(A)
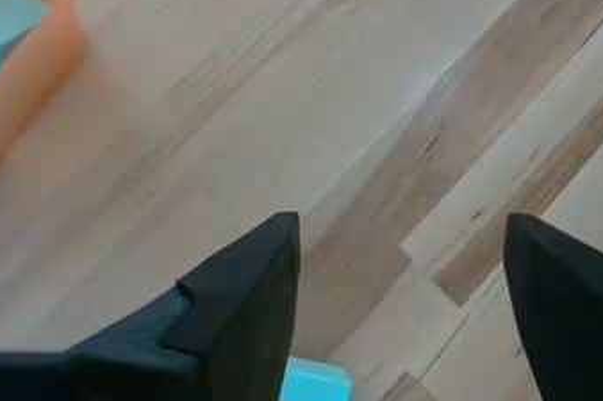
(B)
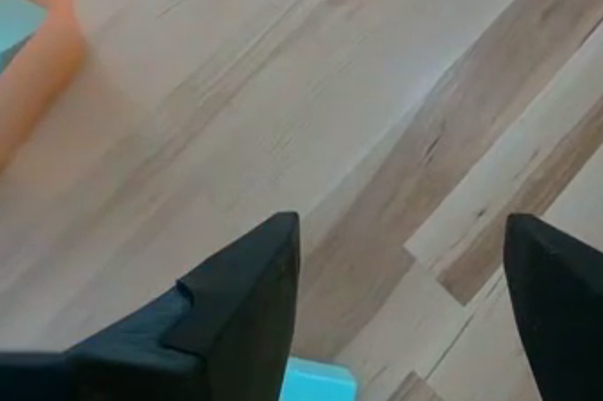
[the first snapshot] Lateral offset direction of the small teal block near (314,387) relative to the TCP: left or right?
Left
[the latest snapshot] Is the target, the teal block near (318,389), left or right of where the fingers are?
Left
